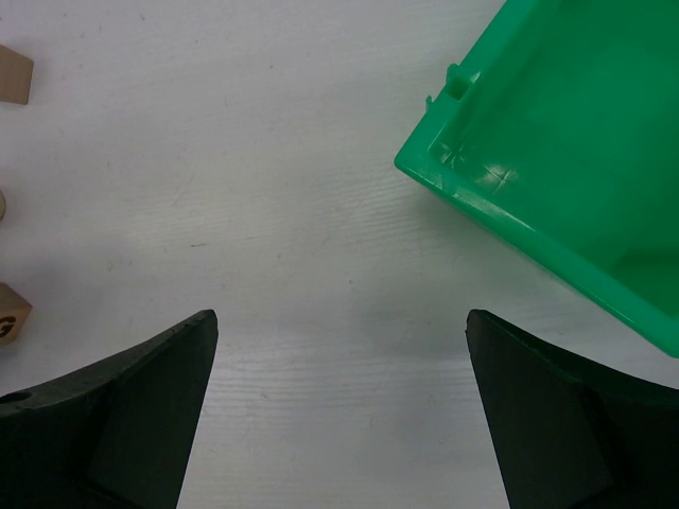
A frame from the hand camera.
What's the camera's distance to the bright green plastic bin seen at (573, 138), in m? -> 0.211 m.
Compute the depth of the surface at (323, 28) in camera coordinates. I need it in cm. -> 23.8 cm.
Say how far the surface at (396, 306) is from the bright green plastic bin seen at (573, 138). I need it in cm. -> 12.6 cm.
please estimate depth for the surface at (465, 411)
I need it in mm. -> 223 mm.
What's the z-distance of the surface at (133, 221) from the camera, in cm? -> 26.1 cm.
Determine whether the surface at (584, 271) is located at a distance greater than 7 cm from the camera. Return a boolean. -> True
